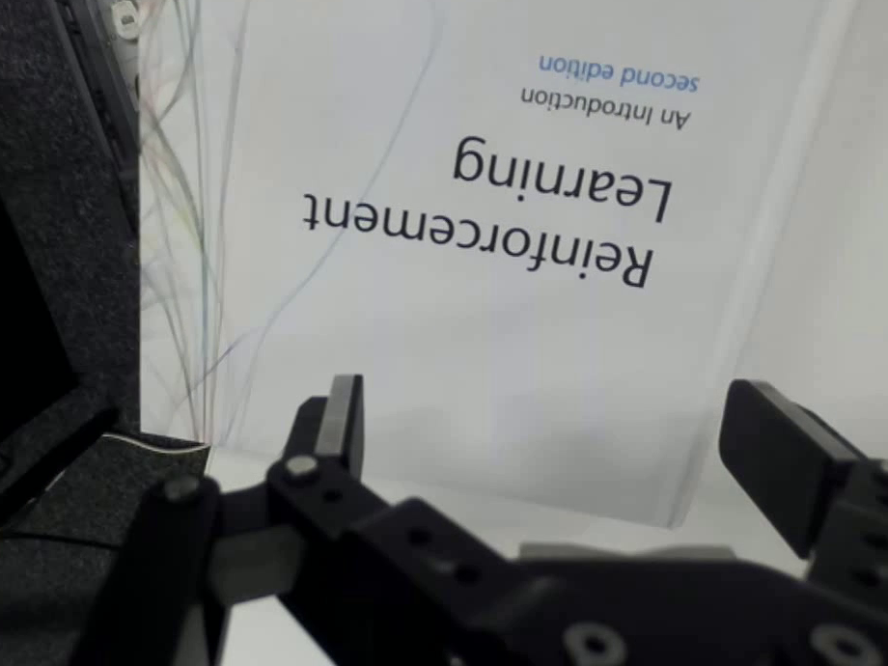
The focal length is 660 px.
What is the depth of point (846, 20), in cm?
16.1
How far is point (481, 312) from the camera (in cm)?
19.9
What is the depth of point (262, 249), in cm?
20.0
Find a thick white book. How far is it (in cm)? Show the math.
Pixel: (473, 157)
Opposite edges: (141, 248), (773, 248)
Size in the image = 773 - 141 = 632 px
Actual size: about 18.4 cm
Depth = focal length * actual size / size in the image = 660 * 18.4 / 632 = 19.2 cm
